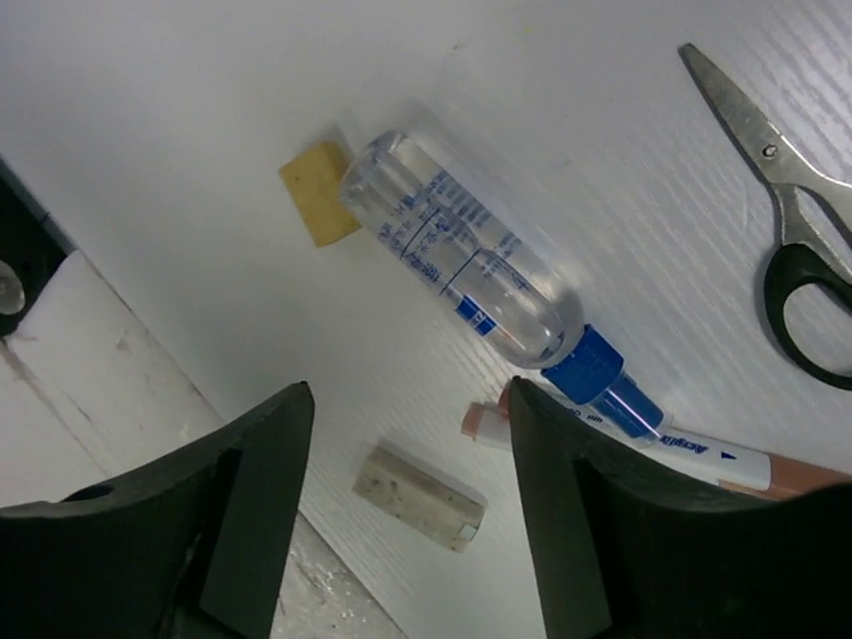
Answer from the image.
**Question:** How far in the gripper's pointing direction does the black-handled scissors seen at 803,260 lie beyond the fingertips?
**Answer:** 31 mm.

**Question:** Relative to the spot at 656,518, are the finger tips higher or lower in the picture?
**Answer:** In the picture, the finger tips appear higher than the spot at 656,518.

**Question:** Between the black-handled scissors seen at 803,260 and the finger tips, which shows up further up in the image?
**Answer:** The black-handled scissors seen at 803,260 is further up in the image.

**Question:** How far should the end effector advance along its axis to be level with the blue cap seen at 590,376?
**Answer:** Approximately 15 mm.

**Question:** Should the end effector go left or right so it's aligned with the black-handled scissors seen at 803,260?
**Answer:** I'm going with right.

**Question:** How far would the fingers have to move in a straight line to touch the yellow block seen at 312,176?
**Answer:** The yellow block seen at 312,176 is 88 mm away.

